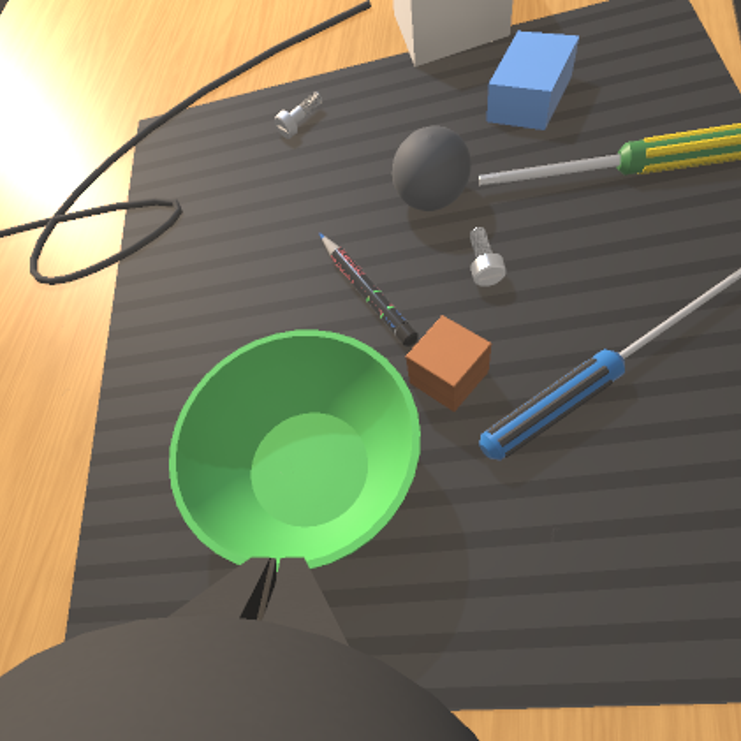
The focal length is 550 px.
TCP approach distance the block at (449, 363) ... 4.7 in
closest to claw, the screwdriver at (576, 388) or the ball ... the screwdriver
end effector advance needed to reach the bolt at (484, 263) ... 6.2 in
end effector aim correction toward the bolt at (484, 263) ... 3.4 in right and 3.2 in up
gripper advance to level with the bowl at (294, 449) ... 5.3 in
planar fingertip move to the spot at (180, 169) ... 3.3 in left and 6.0 in up
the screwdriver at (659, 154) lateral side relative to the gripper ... right
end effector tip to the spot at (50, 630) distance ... 7.2 in
